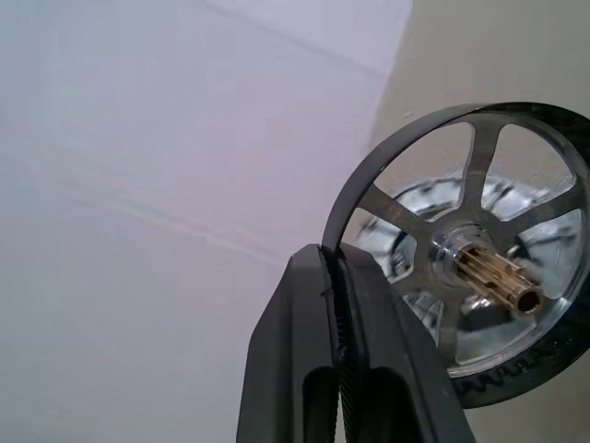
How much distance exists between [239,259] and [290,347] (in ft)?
1.893

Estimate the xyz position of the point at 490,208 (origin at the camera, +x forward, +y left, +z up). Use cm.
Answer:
(11.1, -6.1, 0.4)

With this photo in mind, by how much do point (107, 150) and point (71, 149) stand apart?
0.200 feet

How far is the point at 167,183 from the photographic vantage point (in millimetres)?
618

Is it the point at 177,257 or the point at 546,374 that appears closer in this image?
the point at 546,374

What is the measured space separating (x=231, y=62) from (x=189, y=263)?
1.159 ft

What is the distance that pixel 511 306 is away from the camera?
0.298 feet

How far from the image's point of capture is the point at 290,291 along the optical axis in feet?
0.242

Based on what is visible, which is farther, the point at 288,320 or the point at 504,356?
the point at 504,356

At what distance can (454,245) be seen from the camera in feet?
0.343

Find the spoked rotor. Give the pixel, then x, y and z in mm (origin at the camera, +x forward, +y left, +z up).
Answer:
[478,250], at (102, -52, -8)

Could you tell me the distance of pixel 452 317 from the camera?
0.117 m

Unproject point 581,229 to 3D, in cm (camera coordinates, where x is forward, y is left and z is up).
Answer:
(11.5, -9.3, -0.2)

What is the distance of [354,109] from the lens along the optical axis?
2.040ft

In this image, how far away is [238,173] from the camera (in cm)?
62.3

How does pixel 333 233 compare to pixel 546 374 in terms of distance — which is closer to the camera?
pixel 333 233

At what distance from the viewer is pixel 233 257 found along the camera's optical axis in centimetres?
63.0

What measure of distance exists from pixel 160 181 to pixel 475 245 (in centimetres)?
59.0
